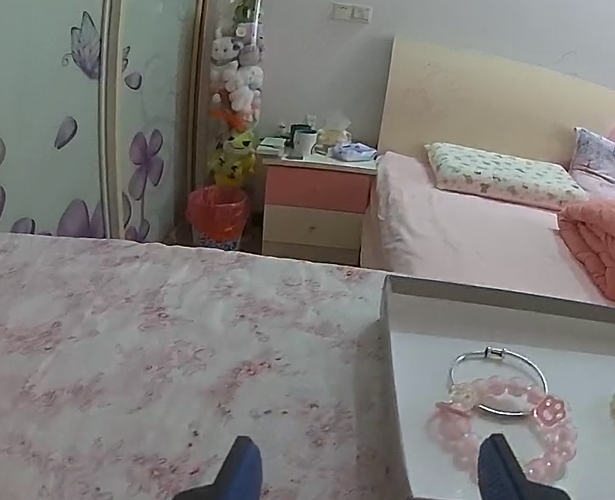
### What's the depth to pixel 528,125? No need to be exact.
81 inches.

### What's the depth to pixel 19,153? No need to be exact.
40 inches.

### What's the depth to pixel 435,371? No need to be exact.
12 inches.

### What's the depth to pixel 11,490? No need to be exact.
7 inches.

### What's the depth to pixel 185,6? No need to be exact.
73 inches.

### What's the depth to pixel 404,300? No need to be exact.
14 inches.

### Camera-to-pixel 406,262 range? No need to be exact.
48 inches.

